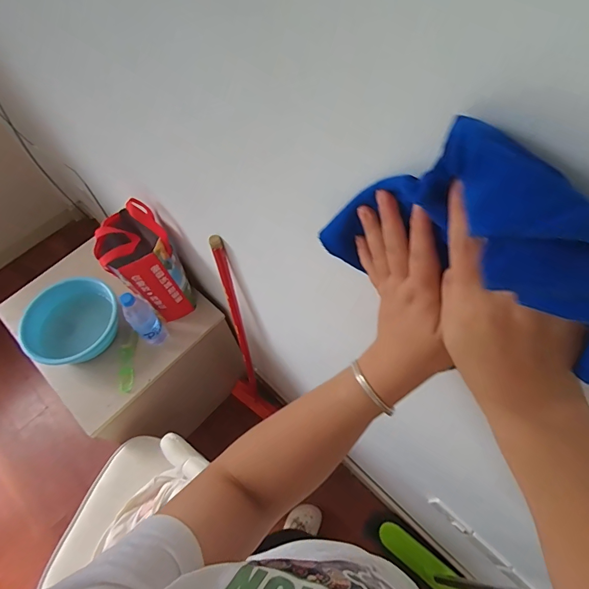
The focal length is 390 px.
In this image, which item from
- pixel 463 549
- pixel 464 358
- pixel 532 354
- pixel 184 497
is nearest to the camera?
pixel 532 354

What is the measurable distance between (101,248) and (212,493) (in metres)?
0.722

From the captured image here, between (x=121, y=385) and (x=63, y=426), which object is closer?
(x=121, y=385)

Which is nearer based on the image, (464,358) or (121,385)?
(464,358)

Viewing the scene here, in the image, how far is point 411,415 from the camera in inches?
40.09

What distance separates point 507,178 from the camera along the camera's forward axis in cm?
18.1

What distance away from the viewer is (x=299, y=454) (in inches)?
14.68

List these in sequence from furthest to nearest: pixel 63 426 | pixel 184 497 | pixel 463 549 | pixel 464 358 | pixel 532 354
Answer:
pixel 63 426
pixel 463 549
pixel 184 497
pixel 464 358
pixel 532 354

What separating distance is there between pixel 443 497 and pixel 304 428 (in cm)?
78.3

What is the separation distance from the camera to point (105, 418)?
0.983 metres

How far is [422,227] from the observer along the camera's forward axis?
281mm

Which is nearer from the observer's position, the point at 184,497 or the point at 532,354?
the point at 532,354

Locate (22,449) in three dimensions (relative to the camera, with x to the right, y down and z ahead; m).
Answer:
(-1.046, 0.595, 1.500)

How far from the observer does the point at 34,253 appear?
196.6 centimetres

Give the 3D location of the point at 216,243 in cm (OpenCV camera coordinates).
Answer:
(-14.0, -9.3, 70.5)

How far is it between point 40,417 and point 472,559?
5.056 feet

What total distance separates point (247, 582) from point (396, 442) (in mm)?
842

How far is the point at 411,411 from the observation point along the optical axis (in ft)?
3.339

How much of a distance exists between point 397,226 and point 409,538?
48.72 inches

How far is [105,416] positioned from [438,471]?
0.850 metres

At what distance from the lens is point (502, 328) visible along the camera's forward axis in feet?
0.759

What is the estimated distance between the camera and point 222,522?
0.365m

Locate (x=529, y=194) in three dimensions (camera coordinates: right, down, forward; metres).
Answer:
(0.105, -0.045, 0.175)
